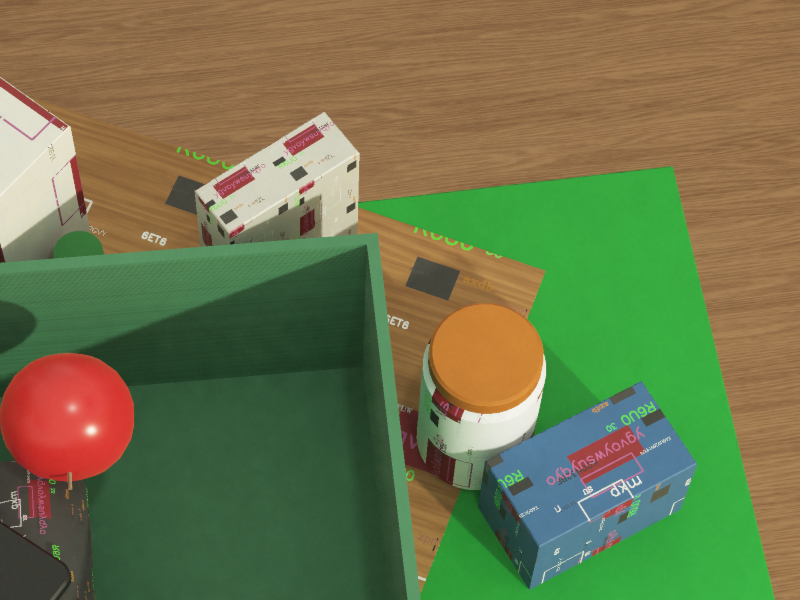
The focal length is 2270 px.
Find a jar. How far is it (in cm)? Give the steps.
Location: (478, 390)
Endpoints: (421, 384), (538, 408)
Span in pixels = √((538 - 421)² + (408 - 384)²) = 119 px
Actual span ≈ 7.2 cm
Depth = focal length × actual span / span in pixels = 2270 × 7.2 / 119 = 137.3 cm
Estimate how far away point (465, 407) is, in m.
1.35
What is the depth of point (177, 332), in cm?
141.7
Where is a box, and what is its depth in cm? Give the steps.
Location: (585, 484)
Endpoints: (494, 532), (676, 435)
Span in pixels = √((676 - 494)² + (532 - 435)²) = 206 px
Actual span ≈ 13.2 cm
Depth = focal length × actual span / span in pixels = 2270 × 13.2 / 206 = 145.5 cm
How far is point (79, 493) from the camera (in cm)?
135.1
